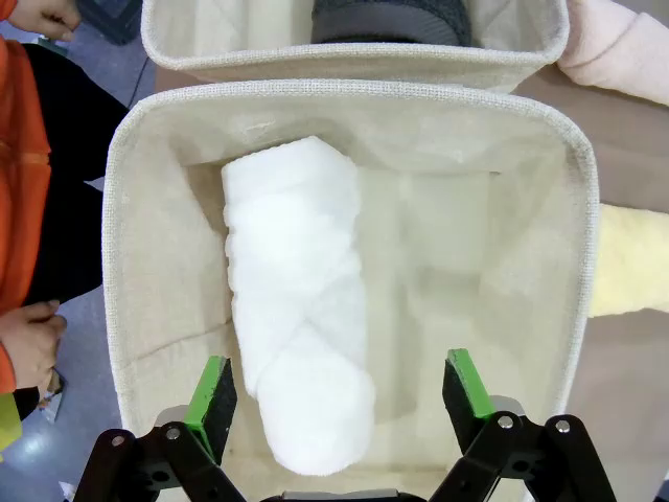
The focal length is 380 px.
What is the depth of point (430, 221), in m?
0.269
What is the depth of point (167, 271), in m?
0.203
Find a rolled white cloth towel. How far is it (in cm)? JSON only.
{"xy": [297, 303], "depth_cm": 21.7}
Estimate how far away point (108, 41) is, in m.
1.107
